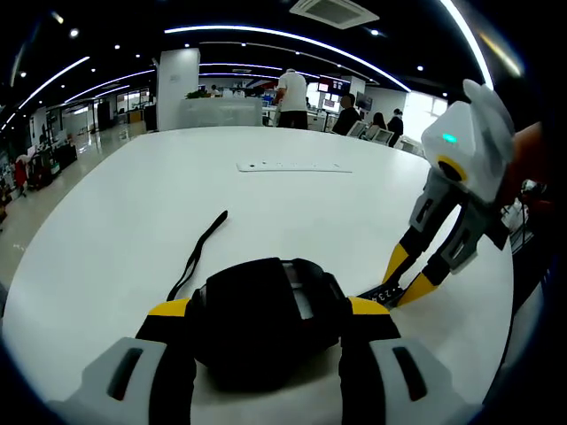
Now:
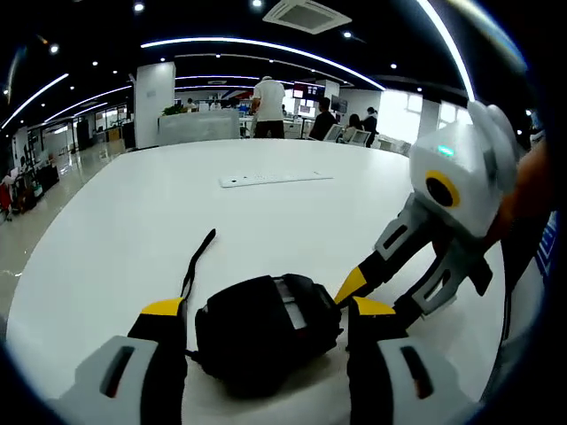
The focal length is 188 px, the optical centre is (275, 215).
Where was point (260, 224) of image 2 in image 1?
[275, 210]
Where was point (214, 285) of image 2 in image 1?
[219, 266]
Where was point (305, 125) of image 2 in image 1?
[328, 119]
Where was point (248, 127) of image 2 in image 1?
[271, 117]
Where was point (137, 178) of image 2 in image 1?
[154, 157]
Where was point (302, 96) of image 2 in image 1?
[327, 90]
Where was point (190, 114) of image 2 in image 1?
[213, 100]
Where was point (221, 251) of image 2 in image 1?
[232, 232]
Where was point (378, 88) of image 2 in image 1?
[404, 89]
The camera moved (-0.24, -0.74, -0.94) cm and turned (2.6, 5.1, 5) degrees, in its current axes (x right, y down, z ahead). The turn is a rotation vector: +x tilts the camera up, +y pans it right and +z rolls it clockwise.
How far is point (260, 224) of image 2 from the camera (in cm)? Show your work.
Match in image 1: (275, 210)
Lens distortion: small
Without the rotation = (275, 210) rotated by (-2.6, -5.1, -5) degrees = (258, 219)
Parallax in y = 219 - 224 = -5 px, too small to triangulate
Estimated depth ≈ 27.3 cm
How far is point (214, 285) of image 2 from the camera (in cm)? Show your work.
Match in image 1: (219, 266)
Lens distortion: too large to triangulate
Estimated depth ≈ 17.3 cm
